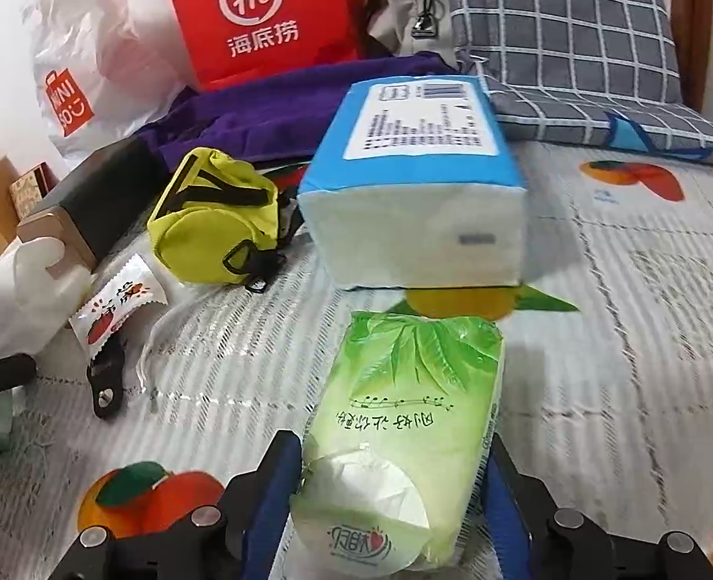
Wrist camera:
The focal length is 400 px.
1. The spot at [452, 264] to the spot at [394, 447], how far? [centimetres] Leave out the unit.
9.1
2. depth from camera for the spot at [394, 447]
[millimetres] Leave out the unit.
101
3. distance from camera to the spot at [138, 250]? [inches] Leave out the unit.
10.4
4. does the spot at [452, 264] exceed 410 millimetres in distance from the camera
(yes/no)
no
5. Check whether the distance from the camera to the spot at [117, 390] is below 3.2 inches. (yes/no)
no
